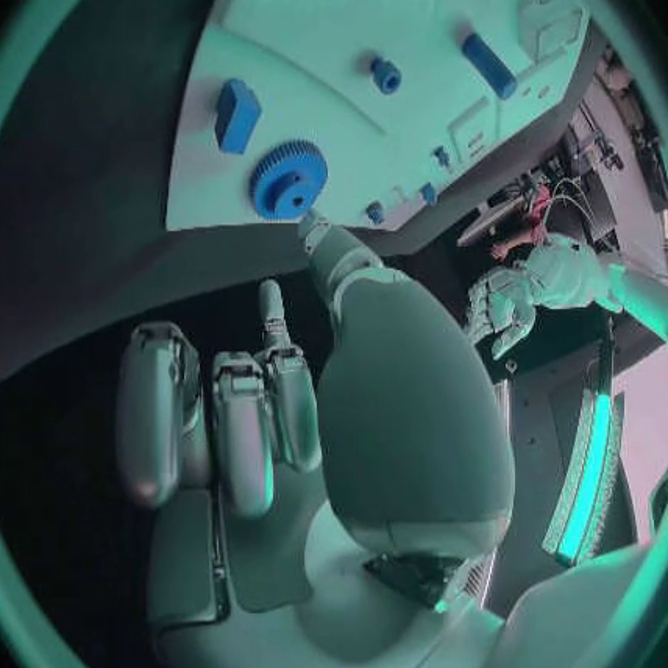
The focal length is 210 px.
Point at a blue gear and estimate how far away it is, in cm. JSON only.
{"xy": [284, 184], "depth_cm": 12.8}
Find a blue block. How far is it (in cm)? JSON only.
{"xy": [238, 110], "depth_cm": 6.2}
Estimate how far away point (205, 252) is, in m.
0.175
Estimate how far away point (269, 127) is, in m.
0.097
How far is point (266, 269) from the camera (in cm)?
27.6
